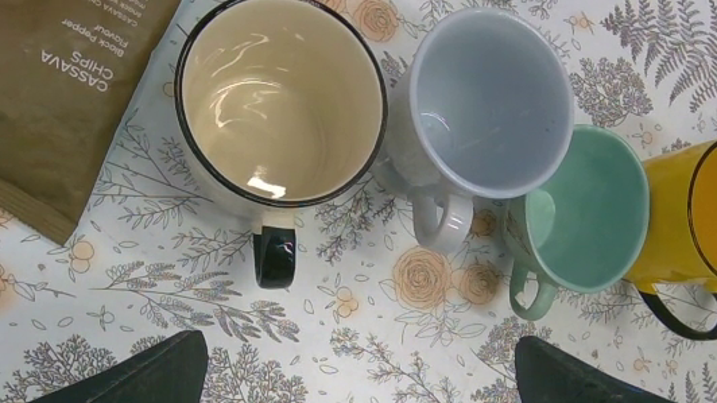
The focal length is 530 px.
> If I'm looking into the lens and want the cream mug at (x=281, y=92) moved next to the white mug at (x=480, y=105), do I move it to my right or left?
Left
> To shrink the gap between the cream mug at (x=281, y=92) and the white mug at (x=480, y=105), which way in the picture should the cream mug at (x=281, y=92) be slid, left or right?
Right
